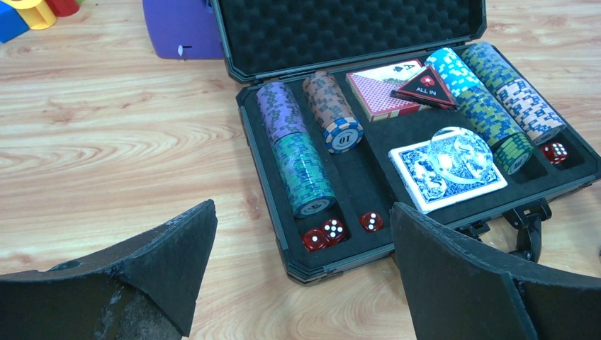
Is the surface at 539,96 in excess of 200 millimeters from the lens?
Yes.
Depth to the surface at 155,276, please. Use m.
The depth of the surface at 155,276 is 0.088 meters.
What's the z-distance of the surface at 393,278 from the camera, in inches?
Looking through the camera, the surface at 393,278 is about 11.3 inches away.
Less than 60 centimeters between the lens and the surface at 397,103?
Yes.
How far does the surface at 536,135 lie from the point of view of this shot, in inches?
The depth of the surface at 536,135 is 12.2 inches.
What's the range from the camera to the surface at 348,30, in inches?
From where the picture was taken, the surface at 348,30 is about 14.3 inches away.
